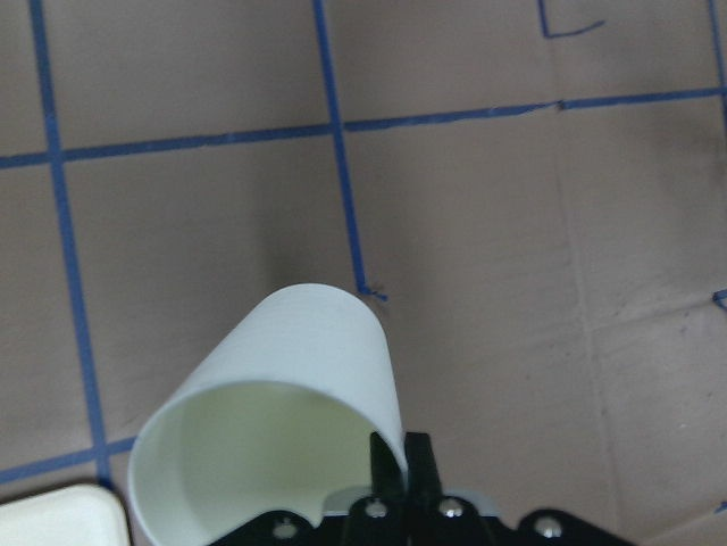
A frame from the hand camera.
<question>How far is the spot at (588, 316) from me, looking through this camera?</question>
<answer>Roughly 541 millimeters</answer>
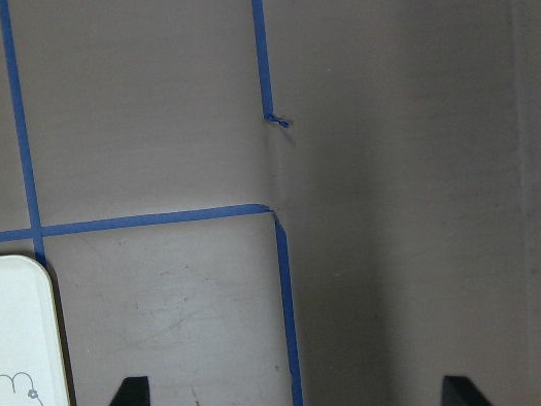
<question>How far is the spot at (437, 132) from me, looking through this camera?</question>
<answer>Roughly 463 millimeters</answer>
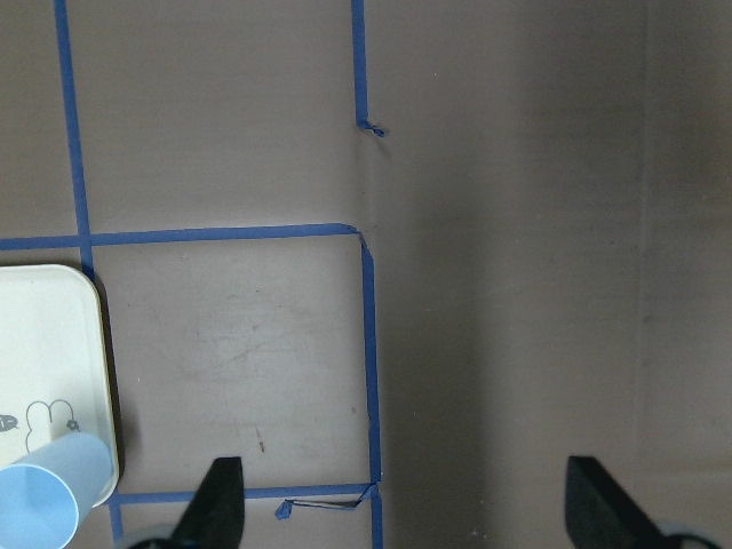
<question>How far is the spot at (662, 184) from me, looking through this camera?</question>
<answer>Roughly 452 millimeters</answer>
